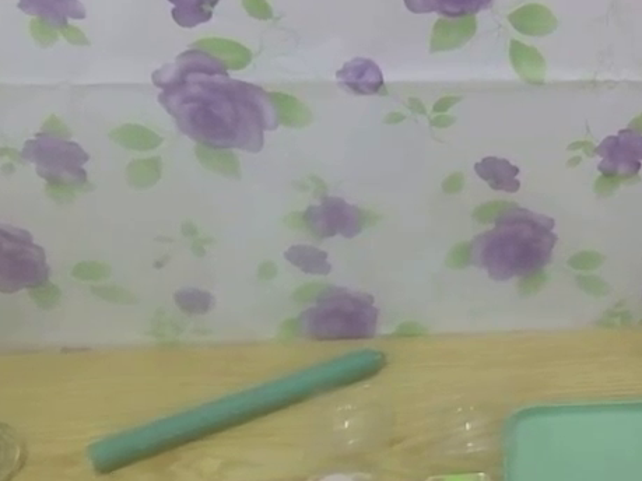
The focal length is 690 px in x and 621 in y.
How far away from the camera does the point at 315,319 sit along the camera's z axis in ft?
2.334

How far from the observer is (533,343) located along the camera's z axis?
2.162 feet

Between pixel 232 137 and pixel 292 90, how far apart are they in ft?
0.218

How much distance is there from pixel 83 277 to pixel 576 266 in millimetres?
456

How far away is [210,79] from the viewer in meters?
0.587

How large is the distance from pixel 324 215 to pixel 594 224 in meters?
0.244

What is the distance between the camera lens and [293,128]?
0.599m

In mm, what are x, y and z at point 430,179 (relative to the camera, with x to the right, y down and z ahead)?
(94, -60, 610)

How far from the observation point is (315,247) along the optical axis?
2.170ft

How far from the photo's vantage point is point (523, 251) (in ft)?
2.072

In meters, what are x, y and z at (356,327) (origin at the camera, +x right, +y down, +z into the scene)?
(0.034, 0.096, 0.707)

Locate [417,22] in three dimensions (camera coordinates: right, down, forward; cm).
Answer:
(7.3, -17.5, 53.2)

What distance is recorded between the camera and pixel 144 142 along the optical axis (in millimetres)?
611

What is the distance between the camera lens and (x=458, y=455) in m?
0.559

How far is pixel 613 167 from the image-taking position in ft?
1.858
